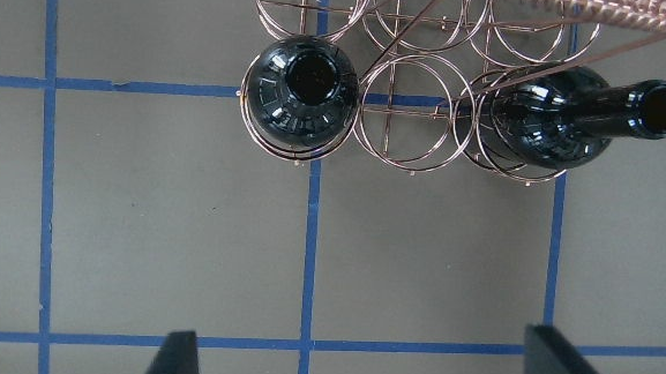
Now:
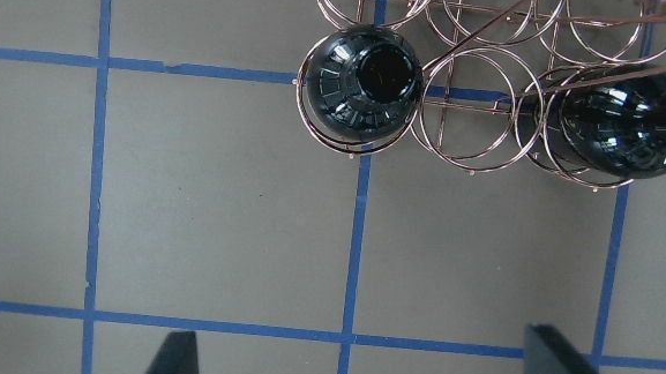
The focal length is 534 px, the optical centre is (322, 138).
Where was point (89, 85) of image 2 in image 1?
[36, 107]
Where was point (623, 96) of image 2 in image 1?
[545, 92]
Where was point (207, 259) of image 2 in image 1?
[163, 274]
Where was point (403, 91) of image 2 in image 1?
[330, 94]
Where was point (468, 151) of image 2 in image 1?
[411, 154]
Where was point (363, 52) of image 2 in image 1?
[291, 58]
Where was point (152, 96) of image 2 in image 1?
[102, 114]
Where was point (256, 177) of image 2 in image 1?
[209, 190]
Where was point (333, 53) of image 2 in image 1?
[271, 63]
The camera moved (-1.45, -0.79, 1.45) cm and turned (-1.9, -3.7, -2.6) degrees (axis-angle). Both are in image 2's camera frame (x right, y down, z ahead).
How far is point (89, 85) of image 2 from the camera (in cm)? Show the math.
In image 1: (36, 107)
Lens distortion: small
With the camera's turn undone = (36, 107) rotated by (1.9, 3.7, 2.6) degrees = (80, 79)
Shift in x = 80 - 89 = -9 px, too small to triangulate
Depth by eye ≈ 48.3 cm
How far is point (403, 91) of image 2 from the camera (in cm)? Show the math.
In image 1: (330, 94)
Lens distortion: small
With the camera's turn undone = (330, 94) rotated by (1.9, 3.7, 2.6) degrees = (367, 77)
Shift in x = 367 - 403 = -36 px
Pixels from centre = 367 - 322 = 45 px
Depth = (focal length * move right - pixels from centre * move ahead) / shift = (534 * (-1.45) - 45 * 1.45) / (-36) = (-774.3 - 65.25) / (-36) = -839.55 / (-36) = 23.3 cm
